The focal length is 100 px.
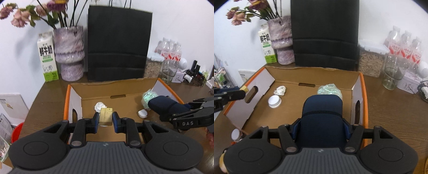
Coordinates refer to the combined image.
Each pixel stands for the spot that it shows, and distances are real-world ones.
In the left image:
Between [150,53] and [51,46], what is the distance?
47.3cm

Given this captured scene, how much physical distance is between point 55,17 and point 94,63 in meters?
0.253

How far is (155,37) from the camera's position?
1.490 feet

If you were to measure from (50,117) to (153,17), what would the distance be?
0.644 metres

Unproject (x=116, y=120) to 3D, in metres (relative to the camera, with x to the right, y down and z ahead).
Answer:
(0.011, 0.035, 0.111)

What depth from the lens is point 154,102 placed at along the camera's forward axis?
9.59 inches

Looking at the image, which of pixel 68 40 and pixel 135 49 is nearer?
pixel 68 40

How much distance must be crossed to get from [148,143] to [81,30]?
41.0 centimetres

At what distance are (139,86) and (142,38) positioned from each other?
0.198 metres

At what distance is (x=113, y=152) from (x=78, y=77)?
42.8cm

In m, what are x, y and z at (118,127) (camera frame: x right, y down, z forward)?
(0.012, 0.039, 0.098)

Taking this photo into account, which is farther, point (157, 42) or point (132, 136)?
point (157, 42)

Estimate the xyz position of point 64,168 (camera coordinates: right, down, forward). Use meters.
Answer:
(-0.021, 0.040, 0.035)

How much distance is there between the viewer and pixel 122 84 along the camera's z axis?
0.341 m

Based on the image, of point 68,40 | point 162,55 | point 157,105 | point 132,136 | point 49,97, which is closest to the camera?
point 132,136

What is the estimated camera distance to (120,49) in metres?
0.381

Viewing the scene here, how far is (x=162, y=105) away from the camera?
0.725ft

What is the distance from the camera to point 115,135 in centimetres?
24.0

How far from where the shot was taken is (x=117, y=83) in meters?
0.332

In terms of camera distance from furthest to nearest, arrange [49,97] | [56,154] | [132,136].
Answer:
1. [49,97]
2. [132,136]
3. [56,154]

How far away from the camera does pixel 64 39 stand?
1.035 ft

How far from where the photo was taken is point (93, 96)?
347 mm

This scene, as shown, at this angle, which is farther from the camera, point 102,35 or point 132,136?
point 102,35
